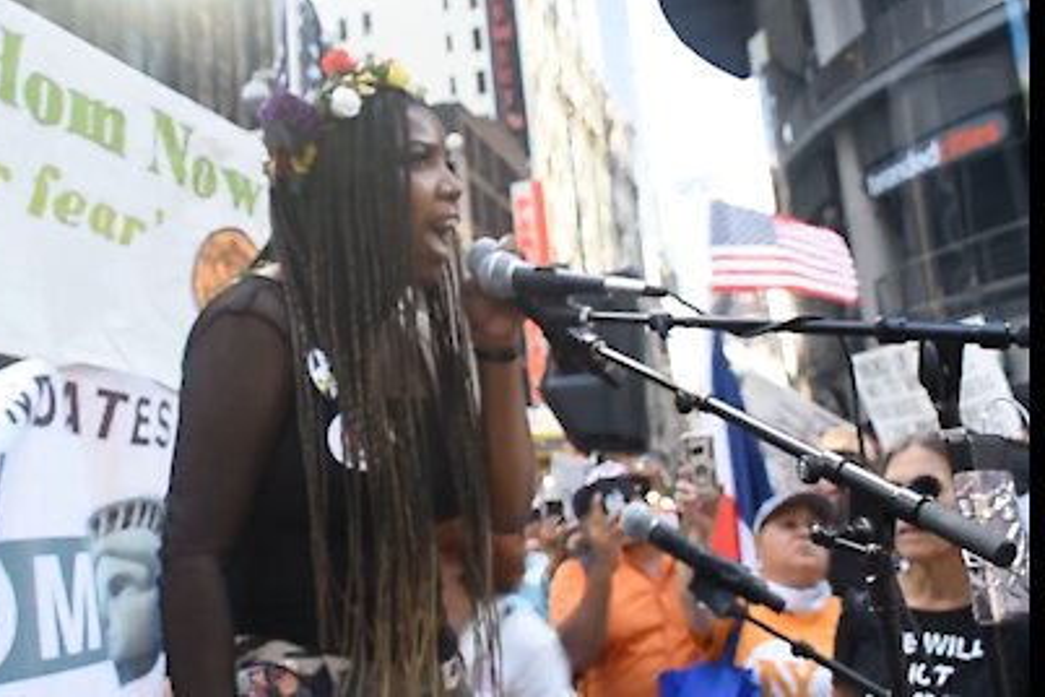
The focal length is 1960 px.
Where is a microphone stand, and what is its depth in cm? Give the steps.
Position in the image: (838, 326)
Endpoints: (588, 315), (1025, 336)
Apparent size = √((1025 - 588)² + (336 - 315)²) = 438 px
Physical size ≈ 46.8 cm
Distance from the camera = focal length · physical size / apparent size = 1960 · 46.8 / 438 = 209.4 cm
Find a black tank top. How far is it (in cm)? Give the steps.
Position in the image: (287, 505)
Endpoints: (282, 289), (292, 641)
Apparent size = √((292 - 282)² + (641 - 289)²) = 352 px
Physical size ≈ 39.5 cm
Distance from the camera = focal length · physical size / apparent size = 1960 · 39.5 / 352 = 219.9 cm
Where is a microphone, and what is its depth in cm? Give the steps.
Position in the image: (541, 279)
Endpoints: (466, 261), (666, 295)
Apparent size = √((666 - 466)² + (295 - 261)²) = 203 px
Physical size ≈ 23.1 cm
Distance from the camera = focal length · physical size / apparent size = 1960 · 23.1 / 203 = 223.0 cm
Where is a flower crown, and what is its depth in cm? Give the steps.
Position in the image: (321, 110)
Endpoints: (266, 162), (396, 61)
Apparent size = √((396 - 266)² + (162 - 61)²) = 165 px
Physical size ≈ 19.4 cm
Distance from the camera = focal length · physical size / apparent size = 1960 · 19.4 / 165 = 230.4 cm
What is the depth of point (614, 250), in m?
2.53
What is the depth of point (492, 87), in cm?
242.2
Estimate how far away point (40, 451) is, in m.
2.34
